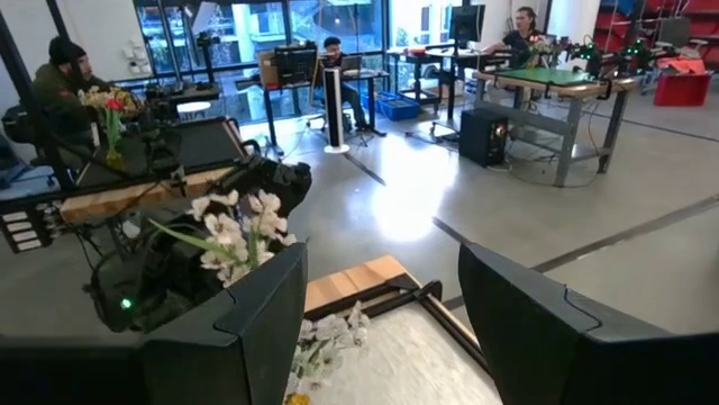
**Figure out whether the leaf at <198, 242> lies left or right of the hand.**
From the hand's current position, the leaf at <198, 242> is to the left.

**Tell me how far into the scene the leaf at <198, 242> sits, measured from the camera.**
In camera coordinates, the leaf at <198, 242> has a depth of 44.1 centimeters.

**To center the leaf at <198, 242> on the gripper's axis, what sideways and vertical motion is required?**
Aligning the claw with the leaf at <198, 242> in the tool frame takes 20.4 centimeters left and 14.9 centimeters down.

